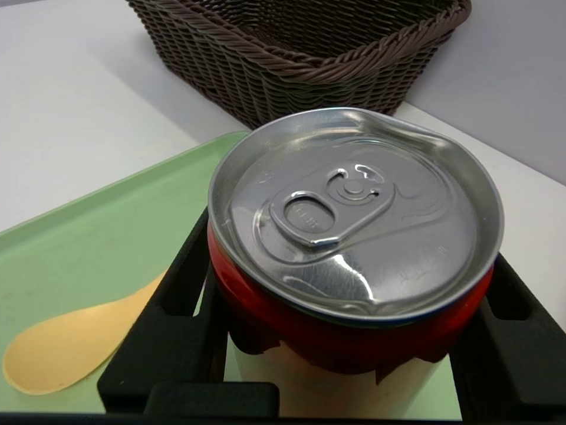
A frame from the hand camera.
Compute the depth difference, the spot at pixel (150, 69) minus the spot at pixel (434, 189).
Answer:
It's 13.0 inches deeper.
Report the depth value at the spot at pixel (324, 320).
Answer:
The spot at pixel (324, 320) sits about 2.8 inches away.
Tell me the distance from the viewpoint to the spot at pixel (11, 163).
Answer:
About 11.9 inches from the camera.
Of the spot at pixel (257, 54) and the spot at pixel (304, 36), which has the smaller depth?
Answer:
The spot at pixel (257, 54), it seems.
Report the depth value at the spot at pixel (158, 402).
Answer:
Depth: 2.4 inches.
